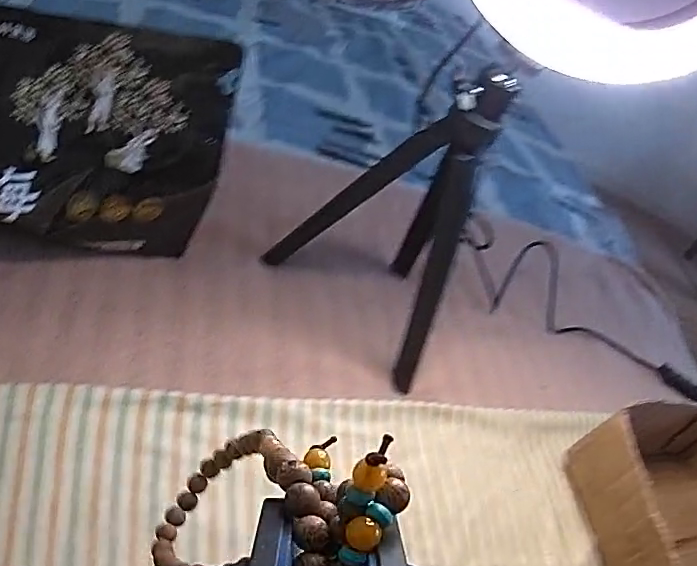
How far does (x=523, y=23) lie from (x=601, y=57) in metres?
0.058

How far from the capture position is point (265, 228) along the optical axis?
1.511 ft

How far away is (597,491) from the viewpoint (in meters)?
0.364

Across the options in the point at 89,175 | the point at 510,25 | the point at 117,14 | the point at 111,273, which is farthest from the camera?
the point at 117,14

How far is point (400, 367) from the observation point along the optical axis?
1.321ft

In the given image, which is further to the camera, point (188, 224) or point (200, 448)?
point (188, 224)

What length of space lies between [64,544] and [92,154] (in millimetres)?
208

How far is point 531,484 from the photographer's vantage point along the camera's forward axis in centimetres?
37.7

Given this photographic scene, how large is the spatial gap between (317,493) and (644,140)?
2.120m

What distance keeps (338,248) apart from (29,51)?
275 millimetres

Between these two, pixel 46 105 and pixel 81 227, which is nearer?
pixel 46 105

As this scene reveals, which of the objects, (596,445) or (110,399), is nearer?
(110,399)

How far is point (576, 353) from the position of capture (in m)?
0.522

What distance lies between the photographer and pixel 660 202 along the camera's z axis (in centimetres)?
206.9

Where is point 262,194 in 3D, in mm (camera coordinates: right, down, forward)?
(-68, -72, 490)

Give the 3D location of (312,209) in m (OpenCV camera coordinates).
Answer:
(-0.029, -0.061, 0.504)

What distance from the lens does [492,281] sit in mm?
541

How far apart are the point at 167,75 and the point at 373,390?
0.749 ft

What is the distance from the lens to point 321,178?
54.6cm

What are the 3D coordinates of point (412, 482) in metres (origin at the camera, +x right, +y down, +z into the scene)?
(0.037, 0.114, 0.340)

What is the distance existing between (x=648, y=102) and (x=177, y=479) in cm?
197.7

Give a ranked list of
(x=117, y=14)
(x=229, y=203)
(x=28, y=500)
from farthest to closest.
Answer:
(x=117, y=14), (x=229, y=203), (x=28, y=500)

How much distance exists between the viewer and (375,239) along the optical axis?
513 mm
